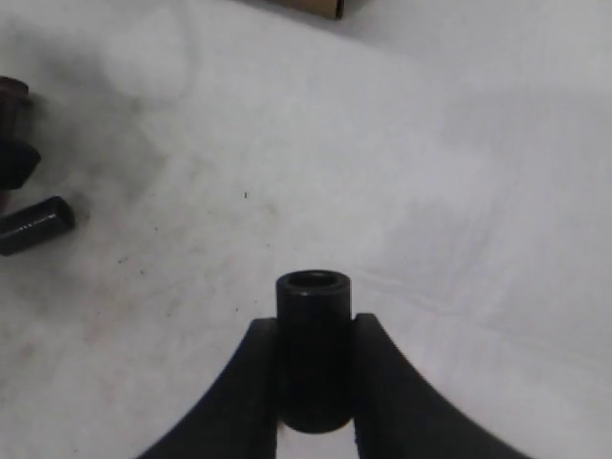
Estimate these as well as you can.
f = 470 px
the loose sleeve at <33, 225> depth (from camera) (millimetres) ... 189
point <522, 279> or point <282, 389> farther away ... point <522, 279>
point <527, 152> depth (millimetres) ... 210
foreground pick, point <577, 92> vs point <468, 428> ... point <468, 428>
